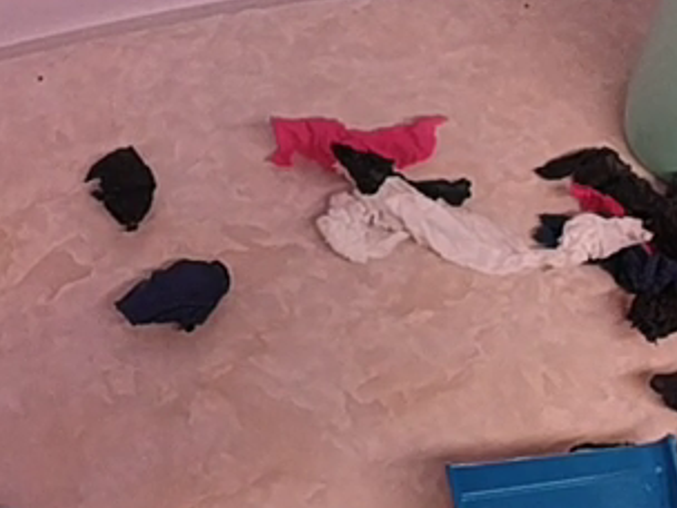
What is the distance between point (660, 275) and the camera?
1.413ft

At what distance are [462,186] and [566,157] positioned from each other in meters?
0.085

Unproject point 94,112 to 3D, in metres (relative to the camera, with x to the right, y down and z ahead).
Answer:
(-0.161, -0.092, 0.496)

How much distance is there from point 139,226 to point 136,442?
133 mm

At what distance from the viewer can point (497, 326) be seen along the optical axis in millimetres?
436

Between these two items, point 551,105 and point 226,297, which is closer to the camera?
point 226,297

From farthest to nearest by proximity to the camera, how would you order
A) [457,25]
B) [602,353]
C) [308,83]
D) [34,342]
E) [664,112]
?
[457,25], [308,83], [664,112], [602,353], [34,342]

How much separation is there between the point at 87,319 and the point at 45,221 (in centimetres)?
7.4

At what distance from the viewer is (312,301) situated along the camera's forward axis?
0.433 metres

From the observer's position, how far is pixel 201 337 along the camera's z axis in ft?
1.354

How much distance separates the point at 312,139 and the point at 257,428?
0.187 m

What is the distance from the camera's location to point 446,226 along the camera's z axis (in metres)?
0.459

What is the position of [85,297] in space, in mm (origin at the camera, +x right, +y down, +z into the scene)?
(-139, 24, 418)

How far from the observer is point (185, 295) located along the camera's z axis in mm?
408

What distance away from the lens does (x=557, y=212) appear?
0.490 metres

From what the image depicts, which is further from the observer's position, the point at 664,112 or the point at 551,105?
the point at 551,105

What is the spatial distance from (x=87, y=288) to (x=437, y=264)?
200mm

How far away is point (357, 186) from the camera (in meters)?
0.435

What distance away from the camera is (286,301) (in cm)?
43.1

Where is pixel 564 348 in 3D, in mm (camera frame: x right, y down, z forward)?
(128, 54, 432)

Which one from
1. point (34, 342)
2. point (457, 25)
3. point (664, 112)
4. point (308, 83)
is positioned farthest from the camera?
point (457, 25)

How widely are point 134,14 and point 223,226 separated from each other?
0.229m

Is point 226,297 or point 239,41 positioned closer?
point 226,297
